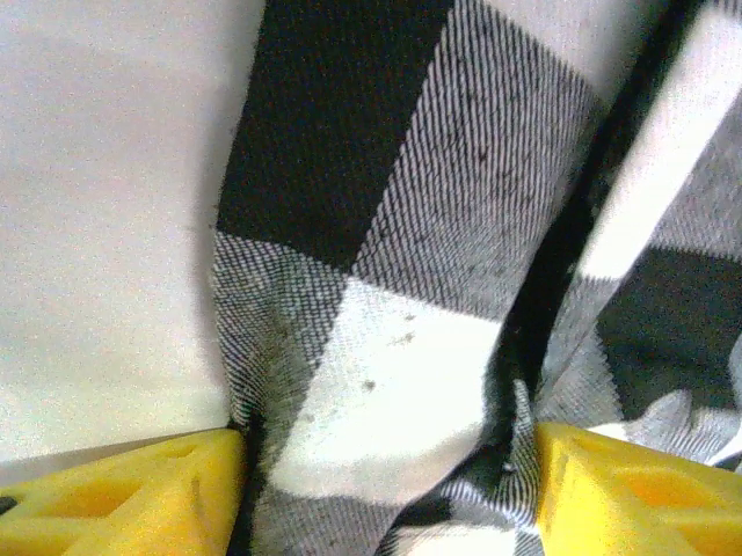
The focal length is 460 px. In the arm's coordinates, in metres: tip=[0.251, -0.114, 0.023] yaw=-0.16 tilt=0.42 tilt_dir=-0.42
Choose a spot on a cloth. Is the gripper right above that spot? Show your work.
Cloth: at (480, 222)
Going straight down, the gripper lands at: (379, 446)
Gap right in the image ~ 0.014 m
Gap up in the image ~ 0.050 m
Image right, in the arm's axes = (cos(yaw), sin(yaw)) = (cos(-0.16), sin(-0.16)) = (0.987, -0.159)
Image up, in the arm's axes = (-sin(yaw), cos(yaw)) = (0.159, 0.987)
Move = gap right * image right + gap up * image up = 0.014 * (0.987, -0.159) + 0.050 * (0.159, 0.987) = (0.022, 0.047) m
New position = tip + move = (0.251, -0.114) + (0.022, 0.047) = (0.273, -0.067) m
Length of the move = sqrt(0.022**2 + 0.047**2) = 0.052 m
Lined up (within 0.02 m)? 0.052 >= 0.02, so no
